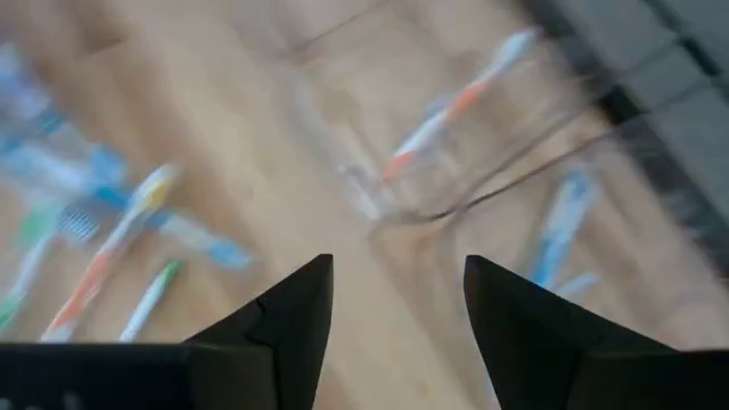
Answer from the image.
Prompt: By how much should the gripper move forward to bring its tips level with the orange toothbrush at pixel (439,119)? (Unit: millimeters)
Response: 226

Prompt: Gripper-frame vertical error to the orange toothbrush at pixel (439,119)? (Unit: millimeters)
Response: up by 15

